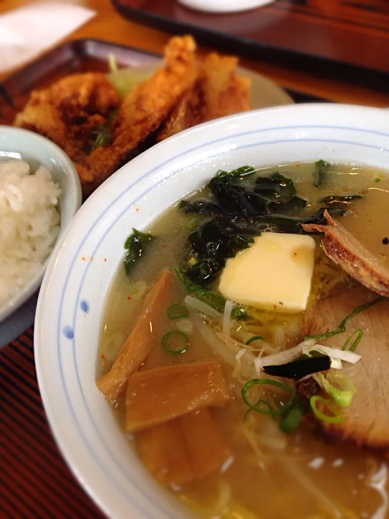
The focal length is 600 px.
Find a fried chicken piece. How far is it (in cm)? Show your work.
Position in the image: (143, 111)
Edge pixels: (84, 190), (194, 42)
Apparent size = √((194 − 84)² + (190 − 42)²) = 184 px
Physical size ≈ 8.9 cm
Depth = focal length × physical size / apparent size = 600 × 8.9 / 184 = 29.0 cm
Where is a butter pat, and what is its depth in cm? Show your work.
Position in the image: (272, 272)
Edge pixels: (220, 291), (314, 257)
Apparent size = √((314 − 220)² + (291 − 257)²) = 100 px
Physical size ≈ 3.8 cm
Depth = focal length × physical size / apparent size = 600 × 3.8 / 100 = 22.8 cm
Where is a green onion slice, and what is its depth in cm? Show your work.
Position in the image: (346, 319)
Edge pixels: (303, 340), (383, 297)
Apparent size = √((383 − 303)² + (340 − 297)²) = 91 px
Physical size ≈ 3.2 cm
Depth = focal length × physical size / apparent size = 600 × 3.2 / 91 = 21.1 cm
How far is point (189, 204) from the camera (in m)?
0.26
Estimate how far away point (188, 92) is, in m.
0.29
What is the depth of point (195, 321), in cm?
22.4
